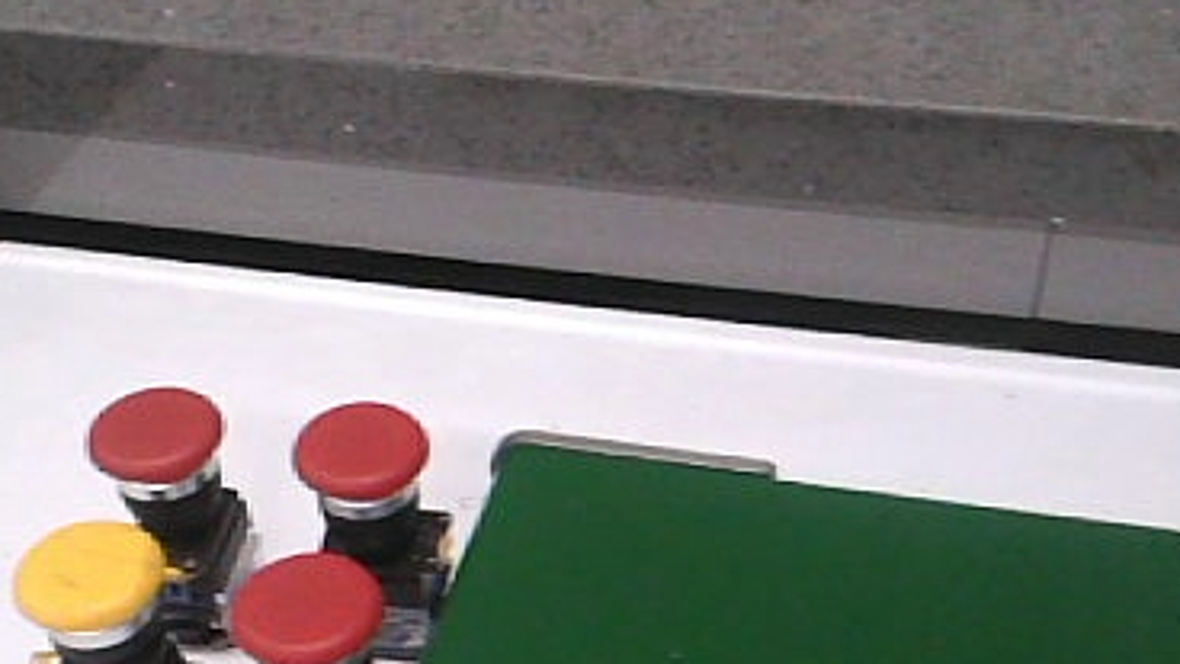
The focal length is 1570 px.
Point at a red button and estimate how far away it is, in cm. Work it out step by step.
Position in the image: (155, 434)
Edge pixels: (91, 436), (219, 436)
Span in the image = 219 - 91 = 128 px
Physical span ≈ 3.6 cm
Depth = focal length × physical span / span in the image = 1570 × 3.6 / 128 = 44.2 cm
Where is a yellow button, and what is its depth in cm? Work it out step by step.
Position in the image: (91, 575)
Edge pixels: (18, 585), (162, 569)
Span in the image = √((162 - 18)² + (585 - 569)²) = 145 px
Physical span ≈ 3.5 cm
Depth = focal length × physical span / span in the image = 1570 × 3.5 / 145 = 37.9 cm
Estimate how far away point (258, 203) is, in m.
0.61
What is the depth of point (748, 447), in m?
0.54
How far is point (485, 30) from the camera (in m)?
0.56
